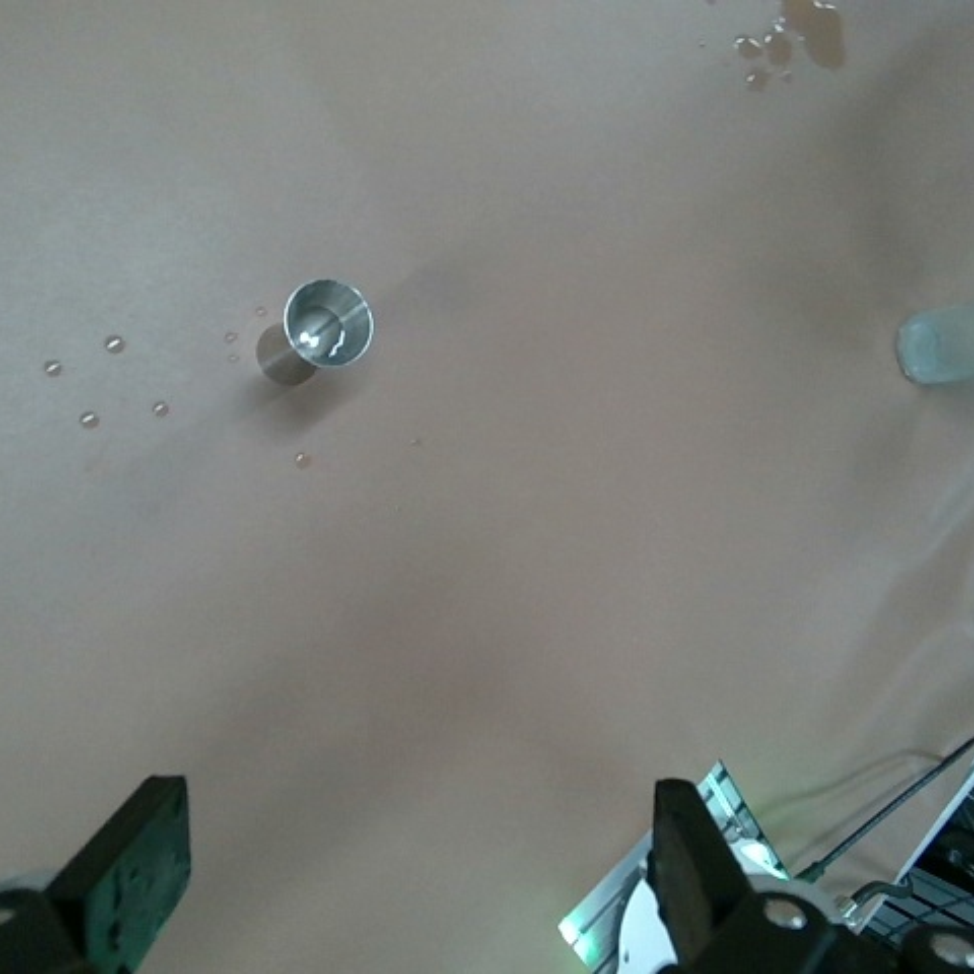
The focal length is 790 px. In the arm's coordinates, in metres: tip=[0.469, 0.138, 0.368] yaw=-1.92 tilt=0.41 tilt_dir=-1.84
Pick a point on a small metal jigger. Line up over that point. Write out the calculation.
Small metal jigger: pixel (325, 333)
Going straight down, the gripper lands at: (229, 567)
Offset right in the image ≈ 0.043 m
Offset up in the image ≈ 0.136 m
Image right, in the arm's axes = (cos(yaw), sin(yaw)) = (cos(-1.92), sin(-1.92)) = (-0.342, -0.940)
Image up, in the arm's axes = (-sin(yaw), cos(yaw)) = (0.940, -0.342)
Move = offset right × image right + offset up × image up = 0.043 × (-0.342, -0.940) + 0.136 × (0.940, -0.342) = (0.113, -0.087) m
New position = tip + move = (0.469, 0.138) + (0.113, -0.087) = (0.582, 0.051) m
Distance to move = √(0.113² + (-0.087)²) = 0.143 m
Lined up to begin with (within 0.02 m)? 0.143 ≥ 0.02, so no
